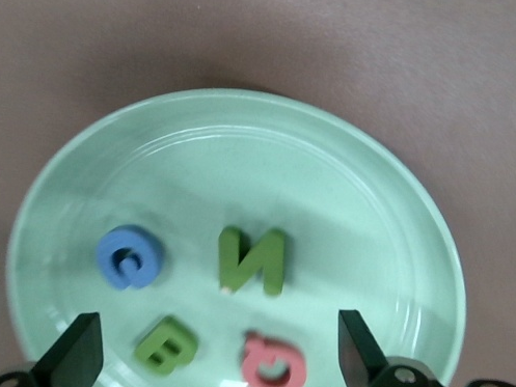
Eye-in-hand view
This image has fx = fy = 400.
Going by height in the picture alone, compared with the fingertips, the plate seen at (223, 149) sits higher.
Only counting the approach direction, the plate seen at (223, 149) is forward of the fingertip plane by 2.1 cm.
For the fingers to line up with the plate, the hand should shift 0.1 cm right.
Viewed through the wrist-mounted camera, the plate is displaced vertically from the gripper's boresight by 6.7 cm up.
